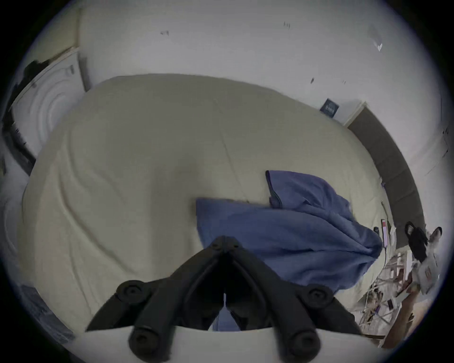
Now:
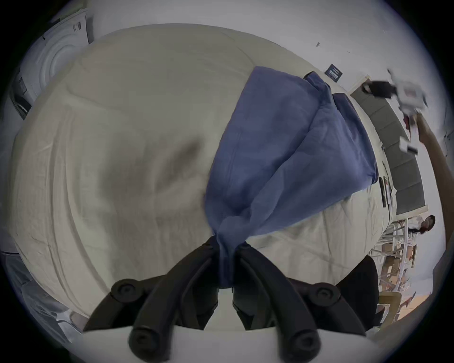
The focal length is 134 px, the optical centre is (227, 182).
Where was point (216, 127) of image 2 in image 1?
hidden
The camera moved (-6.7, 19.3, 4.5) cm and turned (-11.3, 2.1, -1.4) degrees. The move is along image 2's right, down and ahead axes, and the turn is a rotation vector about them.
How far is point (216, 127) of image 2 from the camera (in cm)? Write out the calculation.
In image 1: hidden, so can't triangulate
Depth ≈ 15.4 cm
